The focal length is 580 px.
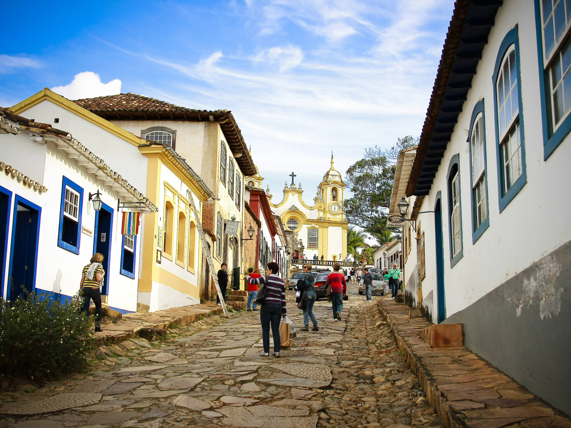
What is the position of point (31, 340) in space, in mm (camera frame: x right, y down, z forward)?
(-2976, 1489, 6837)

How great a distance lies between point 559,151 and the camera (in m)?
4.48

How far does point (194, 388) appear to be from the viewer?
6929mm

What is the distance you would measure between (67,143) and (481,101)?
6905mm

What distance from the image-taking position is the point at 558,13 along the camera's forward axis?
453 centimetres

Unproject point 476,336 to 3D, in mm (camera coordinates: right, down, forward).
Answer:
(2447, 1567, 7422)

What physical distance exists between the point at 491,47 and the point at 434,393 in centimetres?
394

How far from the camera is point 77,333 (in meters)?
7.48

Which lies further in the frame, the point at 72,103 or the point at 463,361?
the point at 72,103

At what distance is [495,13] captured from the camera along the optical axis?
251 inches

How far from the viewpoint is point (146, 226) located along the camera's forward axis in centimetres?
1470

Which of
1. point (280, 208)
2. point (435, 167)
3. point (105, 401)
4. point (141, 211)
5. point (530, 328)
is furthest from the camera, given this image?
point (280, 208)

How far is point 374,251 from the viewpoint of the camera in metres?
64.9

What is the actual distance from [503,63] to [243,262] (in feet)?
75.4

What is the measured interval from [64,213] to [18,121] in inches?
69.3

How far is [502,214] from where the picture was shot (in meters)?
6.32

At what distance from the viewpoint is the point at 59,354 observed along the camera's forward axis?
7.21 metres

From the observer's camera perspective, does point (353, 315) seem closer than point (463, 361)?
No

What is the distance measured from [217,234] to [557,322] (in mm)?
17713

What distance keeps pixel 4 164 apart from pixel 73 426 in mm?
4557

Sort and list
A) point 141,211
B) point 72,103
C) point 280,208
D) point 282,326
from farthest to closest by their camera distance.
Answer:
point 280,208
point 72,103
point 141,211
point 282,326

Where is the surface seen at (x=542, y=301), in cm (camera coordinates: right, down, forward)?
(215, 73, 485)

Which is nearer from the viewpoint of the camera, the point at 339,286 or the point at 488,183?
the point at 488,183
